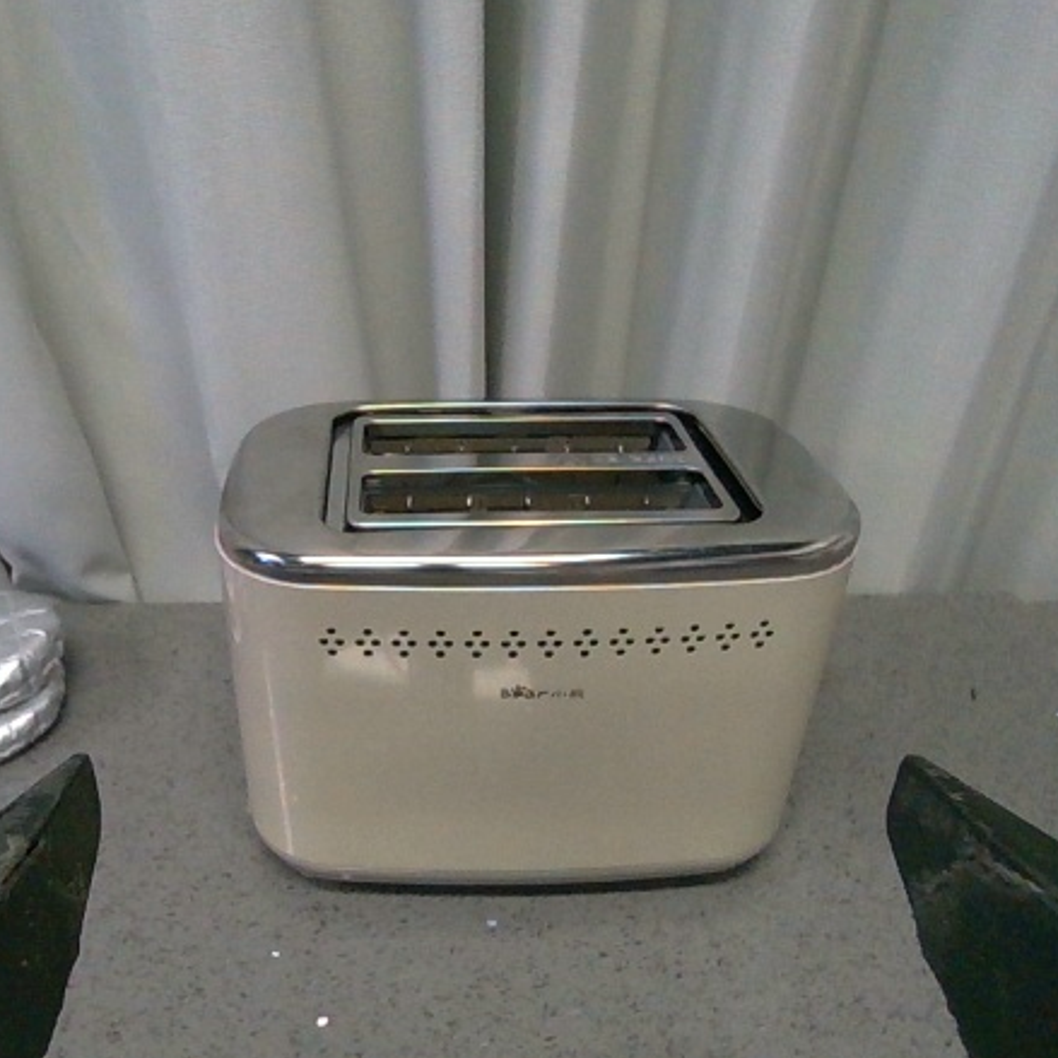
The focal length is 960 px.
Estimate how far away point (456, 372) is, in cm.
56.9
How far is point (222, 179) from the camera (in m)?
0.490
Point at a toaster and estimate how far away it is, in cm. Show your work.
Pixel: (531, 627)
Opposite edges: (230, 643), (827, 643)
Apparent size = 827 - 230 = 597 px
True size ≈ 23.3 cm
Distance = focal length × true size / apparent size = 960 × 23.3 / 597 = 37.5 cm
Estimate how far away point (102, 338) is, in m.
0.581
